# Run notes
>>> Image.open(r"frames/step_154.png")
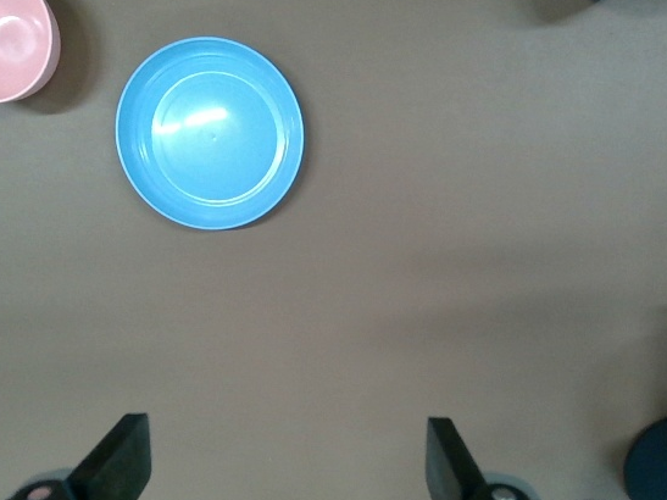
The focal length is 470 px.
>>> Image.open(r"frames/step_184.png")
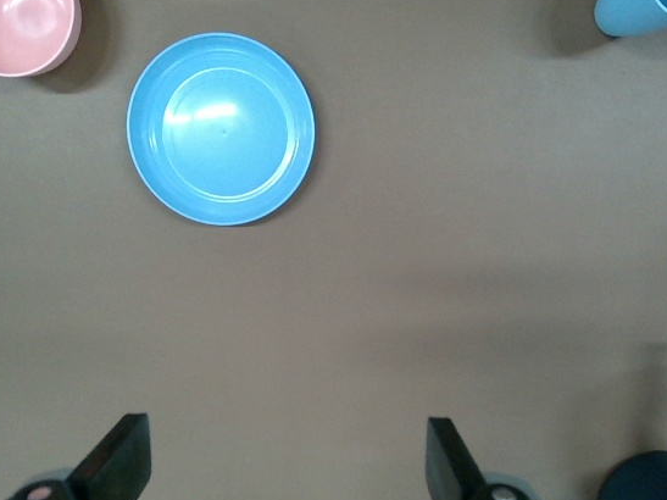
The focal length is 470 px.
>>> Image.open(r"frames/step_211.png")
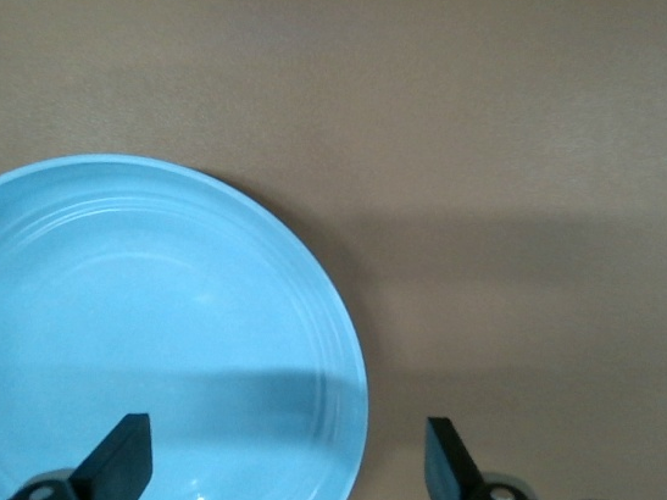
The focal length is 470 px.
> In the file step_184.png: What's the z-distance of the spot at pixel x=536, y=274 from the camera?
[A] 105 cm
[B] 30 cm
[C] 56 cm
C
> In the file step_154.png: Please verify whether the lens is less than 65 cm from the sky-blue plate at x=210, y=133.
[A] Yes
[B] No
A
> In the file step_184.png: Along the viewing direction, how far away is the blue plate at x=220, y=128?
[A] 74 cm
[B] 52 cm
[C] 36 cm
B
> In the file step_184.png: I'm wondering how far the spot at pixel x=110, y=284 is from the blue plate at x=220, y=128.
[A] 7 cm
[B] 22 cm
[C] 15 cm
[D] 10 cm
B
